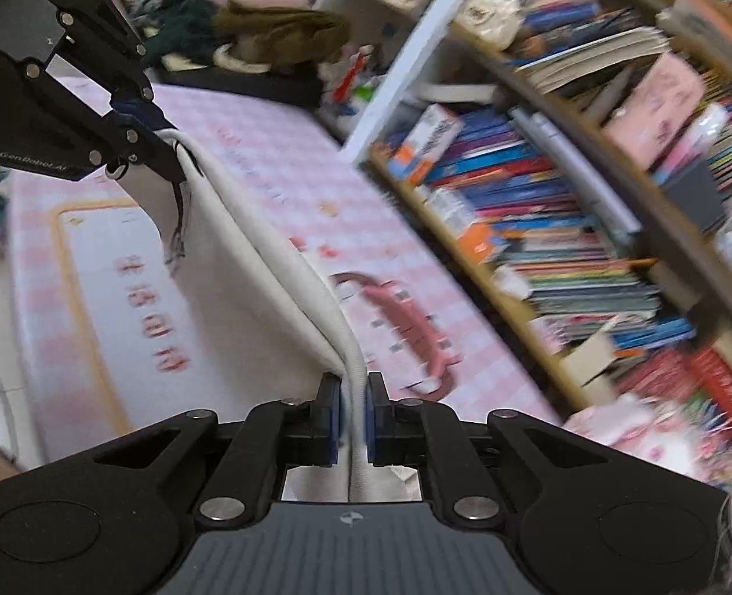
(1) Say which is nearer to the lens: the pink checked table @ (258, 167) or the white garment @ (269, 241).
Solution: Pretty sure it's the white garment.
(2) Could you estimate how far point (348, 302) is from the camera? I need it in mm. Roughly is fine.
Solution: 501 mm, roughly.
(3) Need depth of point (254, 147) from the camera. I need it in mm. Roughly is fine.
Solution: Depth: 637 mm.
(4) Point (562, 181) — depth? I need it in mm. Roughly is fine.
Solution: Point (562, 181) sits about 618 mm away.
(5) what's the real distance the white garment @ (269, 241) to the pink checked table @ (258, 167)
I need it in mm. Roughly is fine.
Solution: Around 507 mm, point to point.
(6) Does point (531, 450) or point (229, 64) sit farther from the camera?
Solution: I think point (229, 64).
